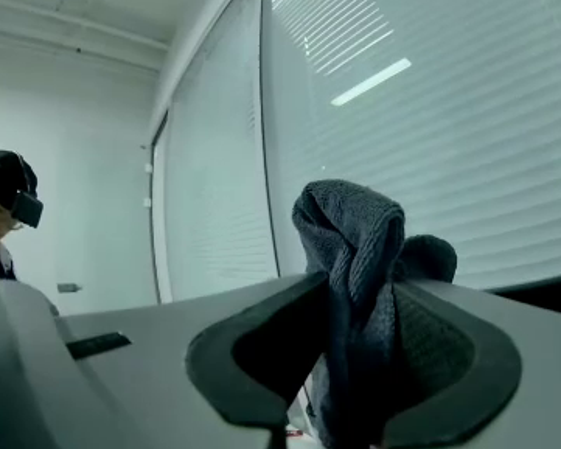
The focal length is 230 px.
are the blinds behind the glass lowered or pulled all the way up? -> The blinds are lowered.
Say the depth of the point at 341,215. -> 102 mm
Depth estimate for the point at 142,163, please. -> 2647 mm
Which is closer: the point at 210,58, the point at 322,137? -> the point at 322,137
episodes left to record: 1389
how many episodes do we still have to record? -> 1389 episodes
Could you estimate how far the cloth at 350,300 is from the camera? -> 100 mm
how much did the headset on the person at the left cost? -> Can't tell the price of the headset from a photo.
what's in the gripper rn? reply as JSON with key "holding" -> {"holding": "dark grey cloth"}
